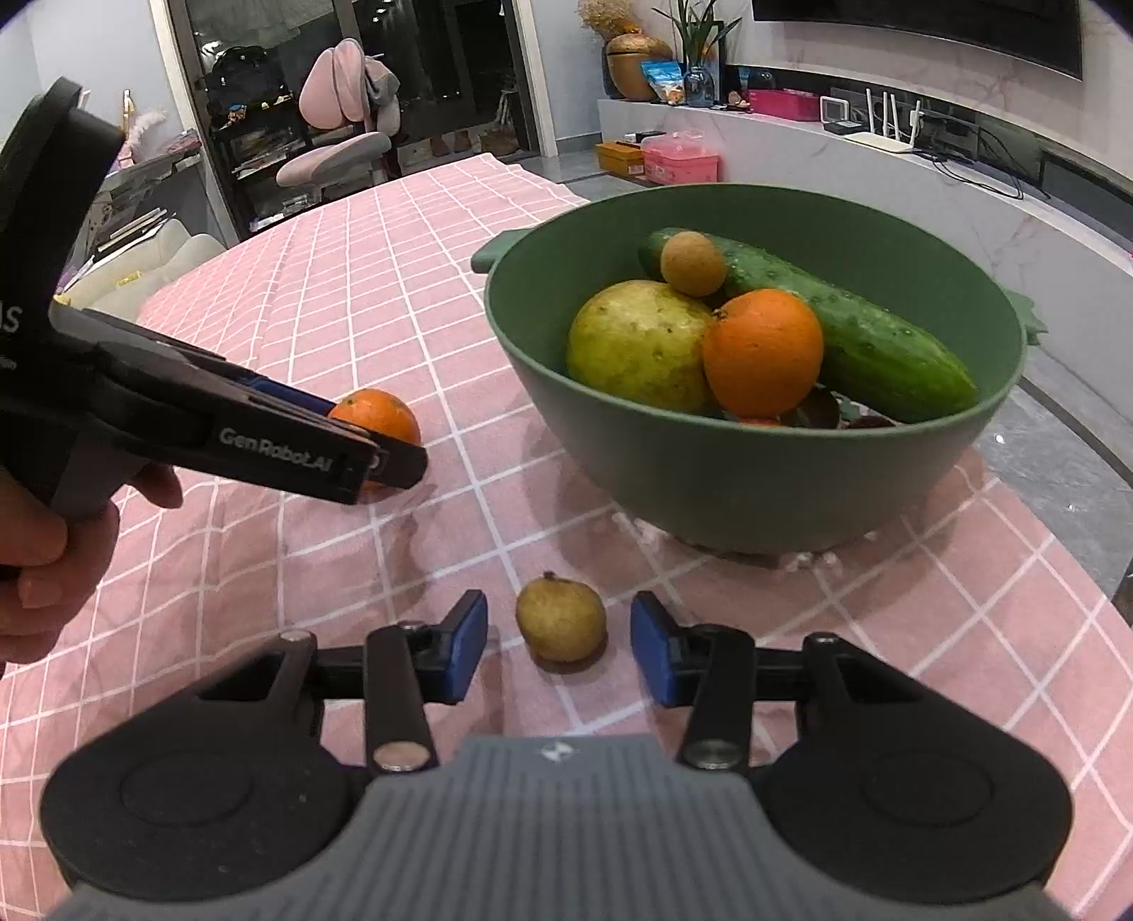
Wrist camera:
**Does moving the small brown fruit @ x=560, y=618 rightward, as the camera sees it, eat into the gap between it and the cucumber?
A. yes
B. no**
A. yes

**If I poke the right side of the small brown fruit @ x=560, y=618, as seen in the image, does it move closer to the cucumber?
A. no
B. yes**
A. no

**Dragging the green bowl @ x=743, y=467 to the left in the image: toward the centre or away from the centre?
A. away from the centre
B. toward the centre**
B. toward the centre

